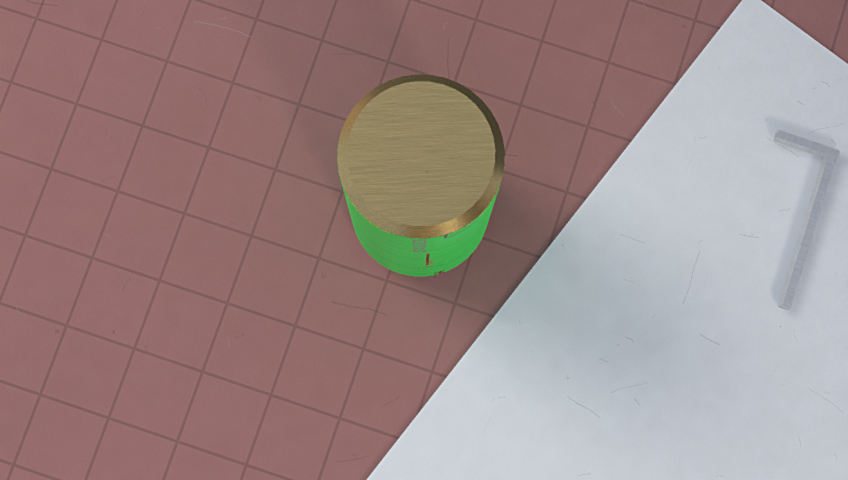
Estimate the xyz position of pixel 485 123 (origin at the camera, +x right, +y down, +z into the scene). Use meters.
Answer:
(0.024, -0.046, 0.503)

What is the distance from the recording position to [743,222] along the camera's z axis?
0.620 m

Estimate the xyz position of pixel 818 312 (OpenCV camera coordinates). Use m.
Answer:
(0.188, 0.035, 0.613)

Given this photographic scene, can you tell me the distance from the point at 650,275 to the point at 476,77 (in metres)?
0.129

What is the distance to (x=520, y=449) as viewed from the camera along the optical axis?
602 mm

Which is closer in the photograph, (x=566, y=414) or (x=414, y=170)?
(x=414, y=170)

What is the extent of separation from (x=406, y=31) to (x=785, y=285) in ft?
0.725

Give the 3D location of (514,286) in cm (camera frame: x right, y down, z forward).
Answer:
(4.3, 2.2, 61.6)

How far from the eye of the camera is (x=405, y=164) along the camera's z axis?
500 mm

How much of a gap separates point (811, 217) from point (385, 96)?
0.233 metres

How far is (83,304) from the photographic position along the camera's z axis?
0.613 m

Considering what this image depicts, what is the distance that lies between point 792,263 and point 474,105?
201 millimetres

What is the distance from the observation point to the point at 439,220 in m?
0.497

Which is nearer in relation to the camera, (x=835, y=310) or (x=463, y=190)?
(x=463, y=190)

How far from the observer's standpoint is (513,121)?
629 millimetres

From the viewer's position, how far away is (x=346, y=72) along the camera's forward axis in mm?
632

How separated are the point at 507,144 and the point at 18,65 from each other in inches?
9.58

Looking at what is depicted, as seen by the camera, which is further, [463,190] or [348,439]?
[348,439]

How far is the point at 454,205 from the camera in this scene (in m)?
0.498

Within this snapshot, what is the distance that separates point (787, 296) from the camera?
609mm

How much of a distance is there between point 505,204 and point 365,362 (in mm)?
102
